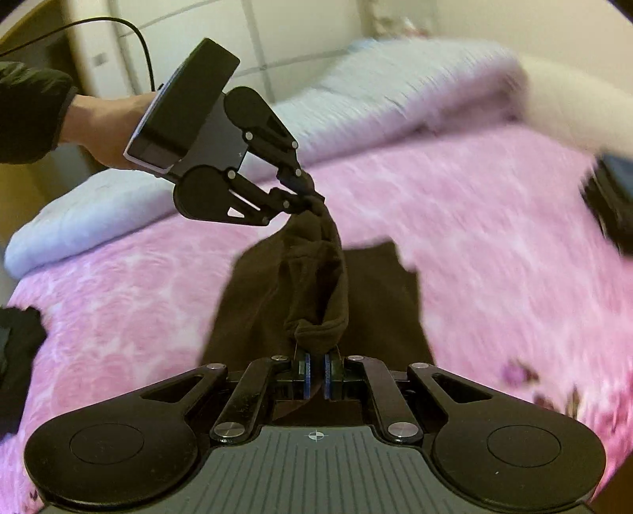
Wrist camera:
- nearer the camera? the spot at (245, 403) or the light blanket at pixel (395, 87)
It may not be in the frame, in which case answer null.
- The spot at (245, 403)
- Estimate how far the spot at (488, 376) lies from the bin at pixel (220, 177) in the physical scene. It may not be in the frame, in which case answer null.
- null
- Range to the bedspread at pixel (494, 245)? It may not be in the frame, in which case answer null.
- 34.6 cm
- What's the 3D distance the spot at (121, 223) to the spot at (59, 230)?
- 20.5 cm
